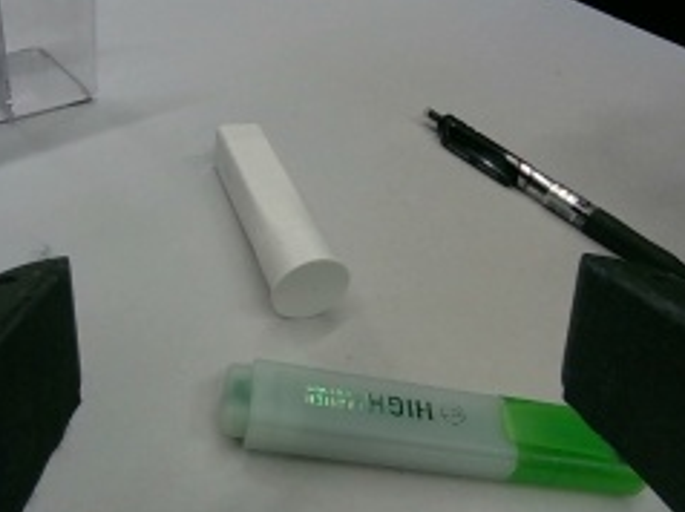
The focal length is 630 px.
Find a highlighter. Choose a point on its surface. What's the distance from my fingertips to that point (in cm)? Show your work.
Where the fingertips would meet: at (326, 286), depth ≈ 11.4 cm
Highlighter: at (413, 424), depth ≈ 17.1 cm
Ahead = object depth − fingertip depth = 17.1 − 11.4 = 5.7 cm
Right of the fingertips ≈ 2.9 cm
Down from the fingertips ≈ 4.2 cm
Distance = √(ahead² + right² + down²) = √(5.7² + 2.9² + 4.2²) = 7.7 cm
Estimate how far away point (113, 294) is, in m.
0.206
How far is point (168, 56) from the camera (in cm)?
33.6
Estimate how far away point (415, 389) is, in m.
0.180
